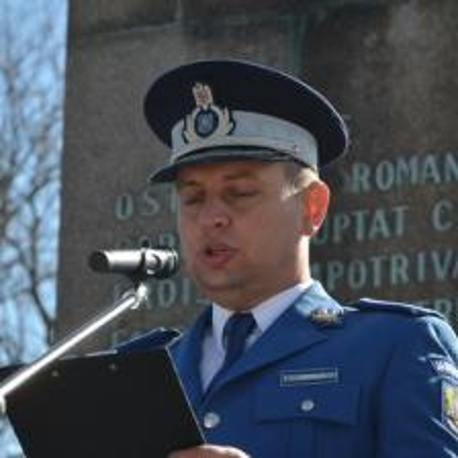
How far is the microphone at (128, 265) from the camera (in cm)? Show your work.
Edges: (88, 263), (179, 263)
Physical span across the line of sight ≈ 18.6 cm
Span in pixels = 179 - 88 = 91 px
Focal length ≈ 3940 px
Depth = focal length * physical span / span in pixels = 3940 * 18.6 / 91 = 805.3 cm
